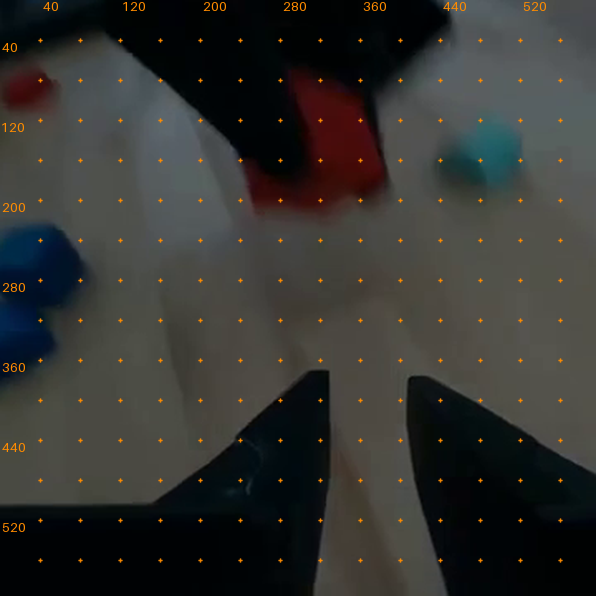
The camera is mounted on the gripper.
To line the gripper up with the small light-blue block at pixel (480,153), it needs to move 7 centimetres to the right.
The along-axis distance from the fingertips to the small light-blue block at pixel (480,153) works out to 18 centimetres.
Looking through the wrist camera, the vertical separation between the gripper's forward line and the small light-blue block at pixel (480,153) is 3 centimetres up.
